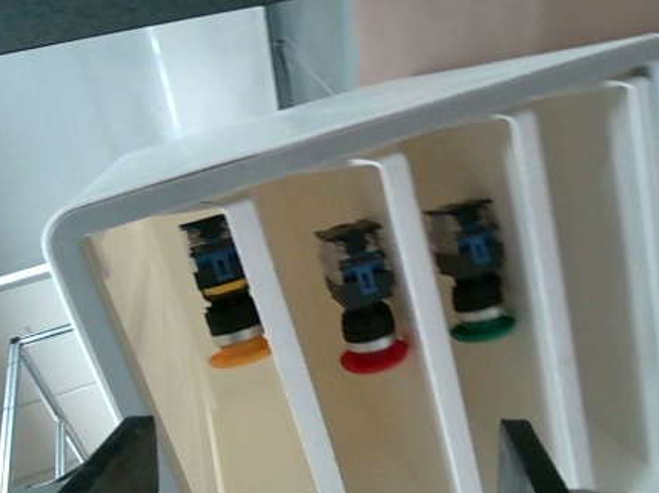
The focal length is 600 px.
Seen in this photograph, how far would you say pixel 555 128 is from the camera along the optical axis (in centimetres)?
30.3

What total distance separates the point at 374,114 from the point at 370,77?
463mm

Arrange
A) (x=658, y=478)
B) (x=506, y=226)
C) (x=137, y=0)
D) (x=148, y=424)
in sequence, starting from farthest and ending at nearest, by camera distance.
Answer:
(x=137, y=0) > (x=658, y=478) > (x=506, y=226) > (x=148, y=424)

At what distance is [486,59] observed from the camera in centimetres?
44.8

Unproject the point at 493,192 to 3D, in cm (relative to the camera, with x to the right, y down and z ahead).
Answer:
(8.9, -2.9, 31.6)

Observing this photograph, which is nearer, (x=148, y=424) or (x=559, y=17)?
(x=148, y=424)

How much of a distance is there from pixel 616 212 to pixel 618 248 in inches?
0.84

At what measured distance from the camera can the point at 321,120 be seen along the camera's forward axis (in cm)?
28.9

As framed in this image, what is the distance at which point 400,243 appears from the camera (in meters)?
0.259

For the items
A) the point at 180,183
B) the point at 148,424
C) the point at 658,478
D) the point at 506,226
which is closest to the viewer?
the point at 148,424

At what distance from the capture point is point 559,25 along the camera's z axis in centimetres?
35.7

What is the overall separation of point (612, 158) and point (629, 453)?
0.637 feet

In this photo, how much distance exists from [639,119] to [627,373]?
0.161 m

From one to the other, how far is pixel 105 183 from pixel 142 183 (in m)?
0.066

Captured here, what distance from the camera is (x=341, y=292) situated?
12.15 inches

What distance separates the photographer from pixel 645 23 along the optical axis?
29.6 cm

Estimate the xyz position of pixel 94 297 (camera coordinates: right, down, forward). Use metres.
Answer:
(-0.087, 0.019, 0.227)

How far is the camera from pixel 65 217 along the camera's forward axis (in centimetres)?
21.7

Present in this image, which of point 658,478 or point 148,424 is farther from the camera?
point 658,478

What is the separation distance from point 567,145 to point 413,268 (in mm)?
119

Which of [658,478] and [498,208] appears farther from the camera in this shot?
[658,478]

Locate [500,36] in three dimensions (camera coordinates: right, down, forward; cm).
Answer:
(12.4, -15.3, 42.1)

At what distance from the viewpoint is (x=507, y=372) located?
0.348 m
